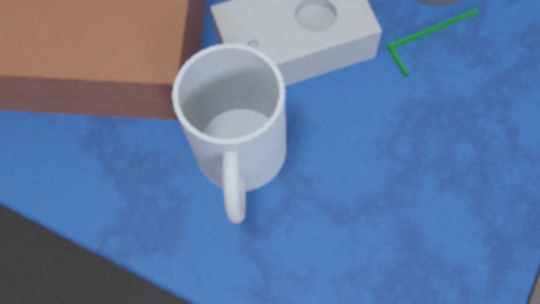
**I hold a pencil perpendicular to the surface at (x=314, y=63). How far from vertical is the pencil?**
90 degrees

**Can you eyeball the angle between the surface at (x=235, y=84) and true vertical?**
0 degrees

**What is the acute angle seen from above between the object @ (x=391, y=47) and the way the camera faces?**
71 degrees

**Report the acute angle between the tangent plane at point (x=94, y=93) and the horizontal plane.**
90 degrees

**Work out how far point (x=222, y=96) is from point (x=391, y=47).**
147 millimetres

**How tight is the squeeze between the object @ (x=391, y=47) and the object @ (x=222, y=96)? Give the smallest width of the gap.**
108 millimetres

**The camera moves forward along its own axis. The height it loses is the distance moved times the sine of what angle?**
68 degrees

